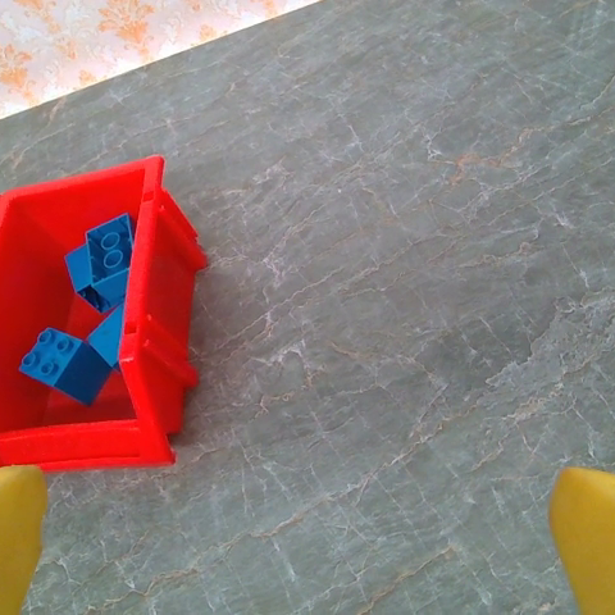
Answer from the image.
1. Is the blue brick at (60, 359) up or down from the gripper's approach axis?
Down.
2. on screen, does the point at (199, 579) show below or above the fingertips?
Below.
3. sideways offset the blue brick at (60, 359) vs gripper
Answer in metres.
Left by 0.144 metres.
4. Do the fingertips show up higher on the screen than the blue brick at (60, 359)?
No.
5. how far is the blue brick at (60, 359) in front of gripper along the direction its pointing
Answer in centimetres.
18.8 centimetres.
